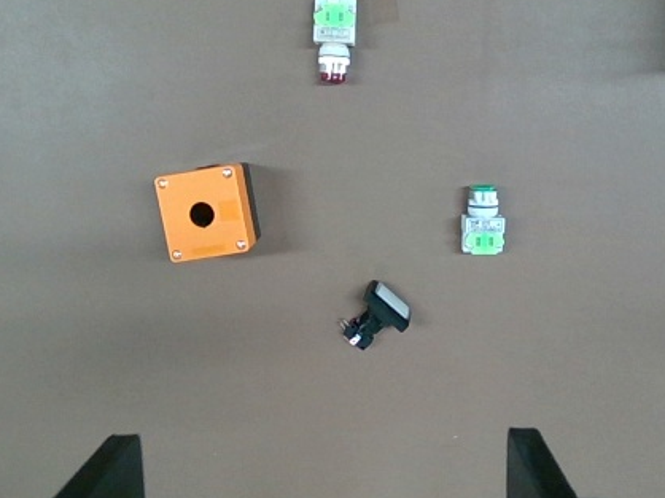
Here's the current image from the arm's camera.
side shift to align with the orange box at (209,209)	12.9 cm left
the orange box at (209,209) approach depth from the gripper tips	37.9 cm
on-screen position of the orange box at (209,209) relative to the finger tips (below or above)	above
